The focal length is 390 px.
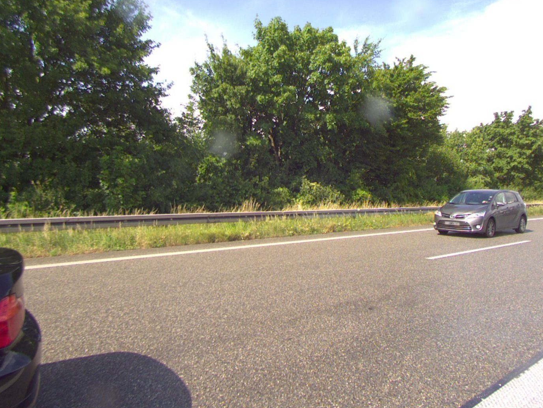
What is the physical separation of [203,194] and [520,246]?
35.0 ft

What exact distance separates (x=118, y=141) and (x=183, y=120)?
2917 millimetres

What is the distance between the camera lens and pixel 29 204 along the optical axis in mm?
11778

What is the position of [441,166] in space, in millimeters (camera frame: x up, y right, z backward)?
(2538, 11885, -27832)

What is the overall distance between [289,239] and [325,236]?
4.33 ft

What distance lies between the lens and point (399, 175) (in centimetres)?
2402

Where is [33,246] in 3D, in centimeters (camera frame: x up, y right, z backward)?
(-91, -535, -869)

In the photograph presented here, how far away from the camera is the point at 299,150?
19.5 m

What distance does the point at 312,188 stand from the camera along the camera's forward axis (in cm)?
1958

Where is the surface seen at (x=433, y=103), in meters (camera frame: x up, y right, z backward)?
(5.42, 9.12, -22.17)

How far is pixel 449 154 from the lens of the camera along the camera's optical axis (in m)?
28.5

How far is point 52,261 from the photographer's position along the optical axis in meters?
7.81

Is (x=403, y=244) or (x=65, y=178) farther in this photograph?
(x=65, y=178)

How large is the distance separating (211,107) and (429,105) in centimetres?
1217

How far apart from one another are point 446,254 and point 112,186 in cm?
1023

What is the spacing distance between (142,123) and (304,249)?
8558mm

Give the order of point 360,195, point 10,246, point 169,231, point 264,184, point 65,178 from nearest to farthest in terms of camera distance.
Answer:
point 10,246 < point 169,231 < point 65,178 < point 264,184 < point 360,195

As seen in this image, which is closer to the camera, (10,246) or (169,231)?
(10,246)

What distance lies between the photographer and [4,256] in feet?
27.0

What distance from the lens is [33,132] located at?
12.1 metres

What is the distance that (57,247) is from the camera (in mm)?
9083

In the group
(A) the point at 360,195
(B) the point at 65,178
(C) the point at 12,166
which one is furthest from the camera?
(A) the point at 360,195

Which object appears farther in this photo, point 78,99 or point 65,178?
point 78,99
